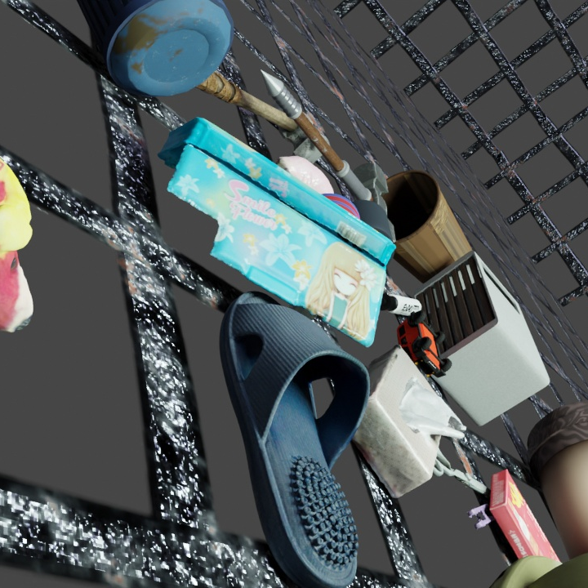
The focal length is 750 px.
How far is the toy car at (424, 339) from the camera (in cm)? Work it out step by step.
Opposite edges: (404, 317), (443, 375)
Actual size across the line of sight ~ 8.6 cm
Apparent size = sqrt((443 - 404)**2 + (375 - 317)**2) = 70 px
Distance from the camera = focal length * actual size / apparent size = 750 * 8.6 / 70 = 92.1 cm
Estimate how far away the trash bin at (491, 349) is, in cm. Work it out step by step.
Opposite edges: (433, 276), (514, 407)
Actual size across the line of sight ~ 21.8 cm
Apparent size = sqrt((514 - 433)**2 + (407 - 276)**2) = 154 px
Distance from the camera = focal length * actual size / apparent size = 750 * 21.8 / 154 = 106.2 cm
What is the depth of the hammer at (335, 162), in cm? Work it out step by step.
Opposite edges: (262, 71), (394, 241)
Actual size across the line of sight ~ 29.1 cm
Apparent size = sqrt((394 - 262)**2 + (241 - 71)**2) = 215 px
Distance from the camera = focal length * actual size / apparent size = 750 * 29.1 / 215 = 101.5 cm
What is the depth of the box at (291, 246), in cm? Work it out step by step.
Opposite edges: (159, 154), (381, 299)
Actual size across the line of sight ~ 23.9 cm
Apparent size = sqrt((381 - 159)**2 + (299 - 154)**2) = 265 px
Distance from the camera = focal length * actual size / apparent size = 750 * 23.9 / 265 = 67.6 cm
